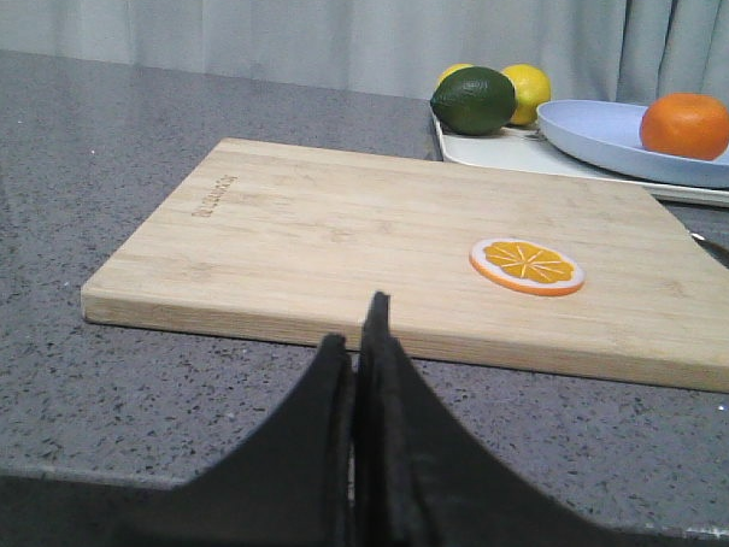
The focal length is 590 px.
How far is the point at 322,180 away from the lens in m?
0.41

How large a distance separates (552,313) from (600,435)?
0.207ft

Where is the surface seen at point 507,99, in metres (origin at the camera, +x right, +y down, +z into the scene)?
(0.143, -0.173, 0.581)

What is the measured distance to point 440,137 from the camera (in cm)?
54.6

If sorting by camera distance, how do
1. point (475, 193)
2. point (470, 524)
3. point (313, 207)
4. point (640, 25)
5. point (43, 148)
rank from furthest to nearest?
point (640, 25) > point (43, 148) > point (475, 193) > point (313, 207) > point (470, 524)

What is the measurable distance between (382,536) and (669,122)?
0.55 meters

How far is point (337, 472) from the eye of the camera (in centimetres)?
8.2

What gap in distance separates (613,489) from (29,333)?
0.23m

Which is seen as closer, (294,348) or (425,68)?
(294,348)

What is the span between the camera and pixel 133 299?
0.25 meters

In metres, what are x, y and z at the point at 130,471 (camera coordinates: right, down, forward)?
(-0.075, 0.063, 0.194)

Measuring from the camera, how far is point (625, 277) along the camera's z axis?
317mm

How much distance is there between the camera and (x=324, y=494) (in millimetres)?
67

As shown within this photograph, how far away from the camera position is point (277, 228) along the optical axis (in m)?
0.33

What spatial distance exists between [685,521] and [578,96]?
66.7 centimetres

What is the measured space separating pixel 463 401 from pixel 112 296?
153 mm

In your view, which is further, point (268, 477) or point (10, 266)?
point (10, 266)

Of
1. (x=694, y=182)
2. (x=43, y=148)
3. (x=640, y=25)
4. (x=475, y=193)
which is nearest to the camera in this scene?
(x=475, y=193)

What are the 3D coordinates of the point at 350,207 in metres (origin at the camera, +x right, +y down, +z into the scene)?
(-0.009, -0.041, 0.364)

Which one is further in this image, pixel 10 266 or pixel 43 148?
pixel 43 148

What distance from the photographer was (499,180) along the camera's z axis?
0.44 meters

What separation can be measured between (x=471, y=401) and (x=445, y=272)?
0.265ft

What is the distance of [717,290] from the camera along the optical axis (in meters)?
0.32
